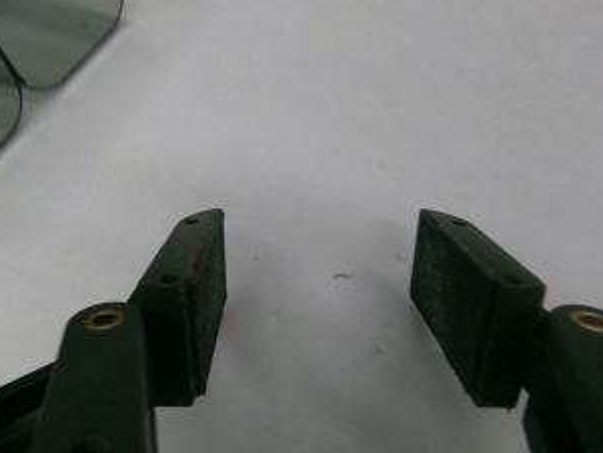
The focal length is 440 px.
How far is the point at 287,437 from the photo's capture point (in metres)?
0.096

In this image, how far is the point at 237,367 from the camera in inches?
4.07

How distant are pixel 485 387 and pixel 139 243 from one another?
92 mm

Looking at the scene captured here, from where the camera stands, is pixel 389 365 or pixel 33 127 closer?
pixel 389 365

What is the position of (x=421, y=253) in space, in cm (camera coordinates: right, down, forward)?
(2.6, 0.6, 9.5)

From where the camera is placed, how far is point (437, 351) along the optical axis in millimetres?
106

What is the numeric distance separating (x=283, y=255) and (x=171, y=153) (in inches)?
2.03

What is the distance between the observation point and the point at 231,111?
0.148 meters

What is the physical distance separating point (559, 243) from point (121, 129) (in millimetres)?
138

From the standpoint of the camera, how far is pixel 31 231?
122 mm

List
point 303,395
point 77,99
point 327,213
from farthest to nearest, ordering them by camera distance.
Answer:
point 77,99
point 327,213
point 303,395

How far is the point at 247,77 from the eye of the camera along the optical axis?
0.157 meters

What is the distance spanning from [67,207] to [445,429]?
11.7 centimetres

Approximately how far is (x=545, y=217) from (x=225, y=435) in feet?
0.343

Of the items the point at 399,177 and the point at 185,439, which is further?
the point at 399,177

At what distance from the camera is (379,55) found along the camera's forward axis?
16.3 cm

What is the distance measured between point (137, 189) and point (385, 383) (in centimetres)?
8.9

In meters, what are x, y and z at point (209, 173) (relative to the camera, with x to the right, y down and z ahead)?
(-0.028, -0.016, 0.134)

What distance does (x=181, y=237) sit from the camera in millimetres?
83

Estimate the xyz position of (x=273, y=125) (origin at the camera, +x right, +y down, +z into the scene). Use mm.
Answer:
(-9, -34, 144)

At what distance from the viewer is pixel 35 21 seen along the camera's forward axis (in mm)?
171

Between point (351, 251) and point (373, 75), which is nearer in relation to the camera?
point (351, 251)

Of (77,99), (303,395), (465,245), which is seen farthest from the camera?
(77,99)
